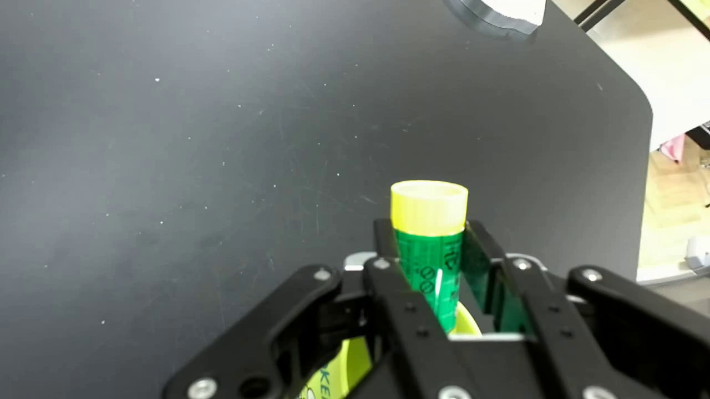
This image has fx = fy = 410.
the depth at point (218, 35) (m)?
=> 0.335 metres
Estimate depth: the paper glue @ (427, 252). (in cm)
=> 15.8 centimetres
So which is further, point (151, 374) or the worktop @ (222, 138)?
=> The worktop @ (222, 138)
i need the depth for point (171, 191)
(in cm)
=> 26.7 centimetres
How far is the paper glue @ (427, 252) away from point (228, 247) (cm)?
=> 15.9 centimetres
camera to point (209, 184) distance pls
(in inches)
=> 11.0 inches
